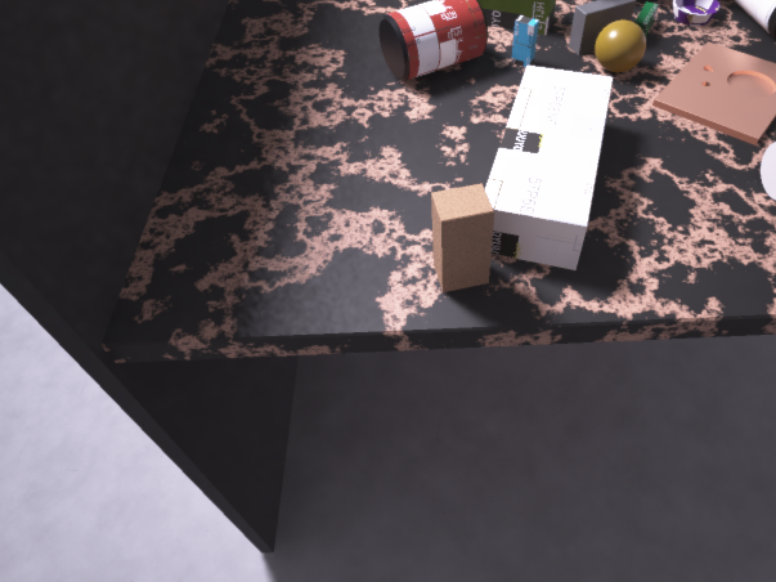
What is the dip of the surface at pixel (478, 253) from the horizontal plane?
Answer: 90°
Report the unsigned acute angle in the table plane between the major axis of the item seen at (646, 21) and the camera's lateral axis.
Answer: 59°
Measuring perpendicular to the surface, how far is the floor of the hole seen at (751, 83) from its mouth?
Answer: 0.5cm
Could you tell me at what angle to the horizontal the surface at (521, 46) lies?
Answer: 90°
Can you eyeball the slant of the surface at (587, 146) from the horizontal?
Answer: 0°
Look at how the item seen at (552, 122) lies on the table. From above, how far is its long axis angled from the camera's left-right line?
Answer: 71°
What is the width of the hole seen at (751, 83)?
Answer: 5.2cm
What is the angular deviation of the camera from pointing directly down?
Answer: 38°
